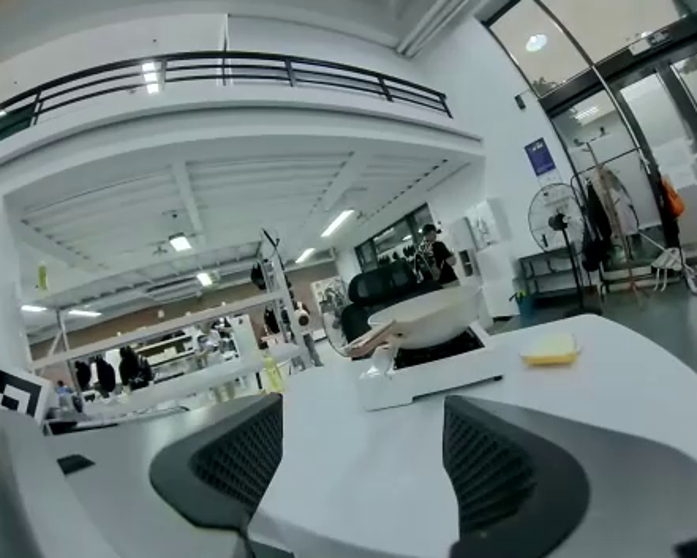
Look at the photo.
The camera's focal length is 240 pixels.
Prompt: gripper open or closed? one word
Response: Open

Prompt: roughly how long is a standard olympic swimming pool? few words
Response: 50 metres

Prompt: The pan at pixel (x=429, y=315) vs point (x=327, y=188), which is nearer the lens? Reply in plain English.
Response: Of the two, the pan at pixel (x=429, y=315) and point (x=327, y=188), the one nearest the camera is the pan at pixel (x=429, y=315).

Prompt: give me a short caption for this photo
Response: Gripper above a white table in a workshop

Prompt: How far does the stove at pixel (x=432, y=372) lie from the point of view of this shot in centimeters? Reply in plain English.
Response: The stove at pixel (x=432, y=372) lies at roughly 48 centimetres from the camera.

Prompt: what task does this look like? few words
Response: Handling a pan on a tabletop stove

